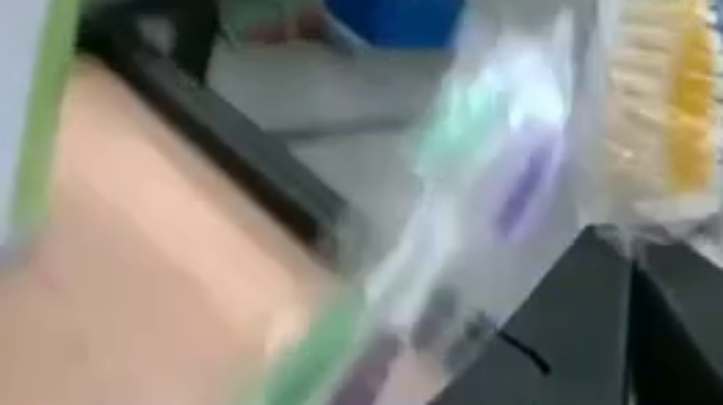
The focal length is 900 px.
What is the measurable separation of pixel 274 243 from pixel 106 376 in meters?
0.12

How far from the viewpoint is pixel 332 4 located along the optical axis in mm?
3058

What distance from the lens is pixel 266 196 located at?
0.48 m

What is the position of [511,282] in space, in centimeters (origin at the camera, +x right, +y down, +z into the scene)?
(3.3, 1.7, 19.6)

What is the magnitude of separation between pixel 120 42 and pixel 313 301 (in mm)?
225

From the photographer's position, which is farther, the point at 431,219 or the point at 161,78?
the point at 161,78

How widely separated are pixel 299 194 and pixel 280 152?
0.130 ft

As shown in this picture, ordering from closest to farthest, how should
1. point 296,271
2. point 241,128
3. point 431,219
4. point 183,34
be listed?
point 431,219
point 296,271
point 241,128
point 183,34

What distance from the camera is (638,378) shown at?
0.09 m

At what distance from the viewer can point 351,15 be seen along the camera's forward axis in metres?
3.03

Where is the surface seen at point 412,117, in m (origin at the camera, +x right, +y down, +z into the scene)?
(0.164, -0.265, 2.761)

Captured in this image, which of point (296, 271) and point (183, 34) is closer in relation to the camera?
point (296, 271)

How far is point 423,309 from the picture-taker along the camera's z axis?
0.21 m

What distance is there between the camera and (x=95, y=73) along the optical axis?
0.55 metres

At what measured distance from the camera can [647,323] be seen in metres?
0.09

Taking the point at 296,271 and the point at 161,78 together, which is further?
the point at 161,78

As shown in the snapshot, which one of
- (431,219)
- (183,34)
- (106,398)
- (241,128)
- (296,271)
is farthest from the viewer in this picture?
(183,34)

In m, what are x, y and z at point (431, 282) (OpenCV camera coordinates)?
(0.017, 0.018, 0.211)

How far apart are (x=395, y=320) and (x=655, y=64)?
122mm

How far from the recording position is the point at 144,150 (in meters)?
0.50

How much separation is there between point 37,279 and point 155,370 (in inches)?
2.63

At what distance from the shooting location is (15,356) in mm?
354

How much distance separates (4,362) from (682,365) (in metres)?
0.32
